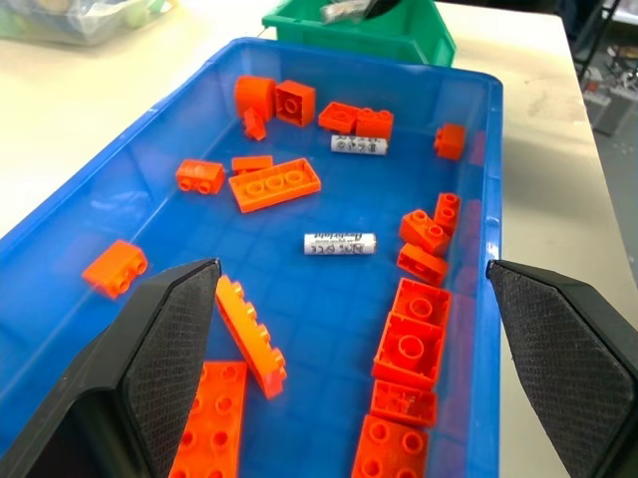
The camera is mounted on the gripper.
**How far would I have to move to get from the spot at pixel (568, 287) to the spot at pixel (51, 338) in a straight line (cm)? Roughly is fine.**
Approx. 24 centimeters.

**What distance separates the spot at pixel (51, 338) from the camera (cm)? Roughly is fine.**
Approx. 21 centimeters.

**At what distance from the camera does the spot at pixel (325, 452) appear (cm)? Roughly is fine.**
Approx. 18 centimeters.

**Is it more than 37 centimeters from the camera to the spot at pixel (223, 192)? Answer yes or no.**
No.

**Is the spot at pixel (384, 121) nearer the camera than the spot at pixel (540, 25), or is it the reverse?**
The spot at pixel (384, 121).

